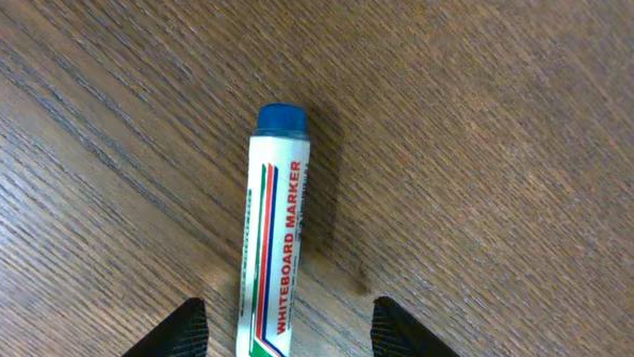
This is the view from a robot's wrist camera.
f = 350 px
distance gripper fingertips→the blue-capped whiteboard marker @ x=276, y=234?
2.5 centimetres
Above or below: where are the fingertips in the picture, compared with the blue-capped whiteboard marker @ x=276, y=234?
below
